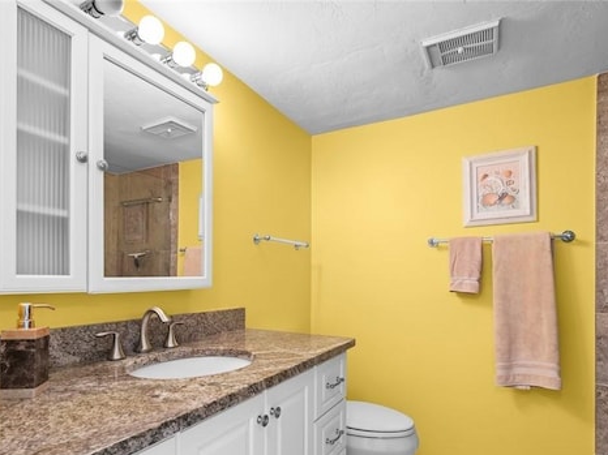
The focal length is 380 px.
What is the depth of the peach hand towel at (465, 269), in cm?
204.9
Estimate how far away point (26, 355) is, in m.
0.863
